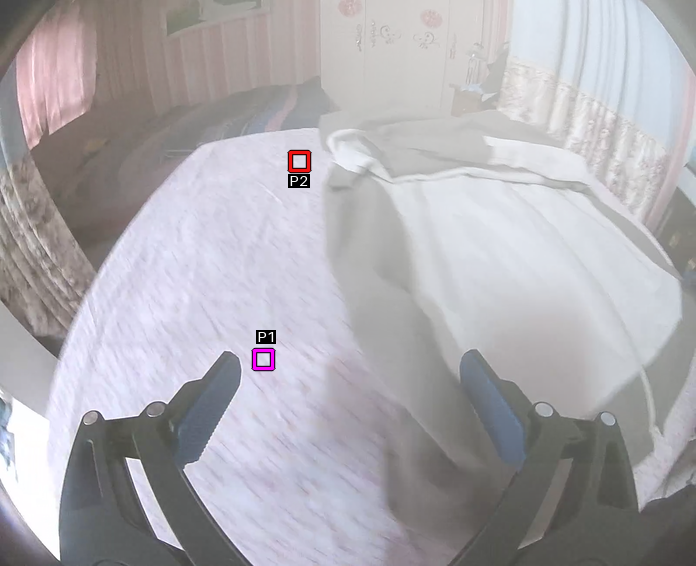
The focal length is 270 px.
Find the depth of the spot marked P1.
6.4 inches.
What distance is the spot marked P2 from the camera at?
14.3 inches.
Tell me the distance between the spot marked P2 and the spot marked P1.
11.9 inches.
